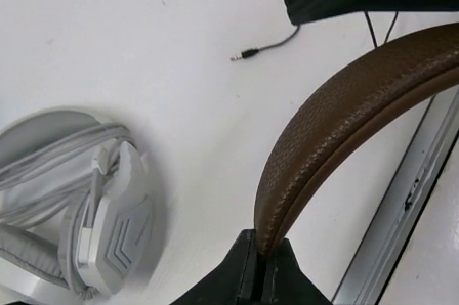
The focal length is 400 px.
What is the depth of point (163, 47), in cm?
48.4
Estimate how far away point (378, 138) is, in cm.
43.9
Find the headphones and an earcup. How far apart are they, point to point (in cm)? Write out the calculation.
Headphones: pixel (106, 204), depth: about 35.5 cm
Earcup: pixel (29, 251), depth: about 35.7 cm
Gap in the image plane: about 8.3 cm
Depth gap = 35.7 - 35.5 = 0.2 cm
Straight-line distance = sqrt(gap in the image plane^2 + depth gap^2) = sqrt(8.3^2 + 0.2^2) = 8.3 cm
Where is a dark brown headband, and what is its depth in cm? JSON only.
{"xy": [375, 89], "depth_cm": 11.2}
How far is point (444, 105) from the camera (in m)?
0.439
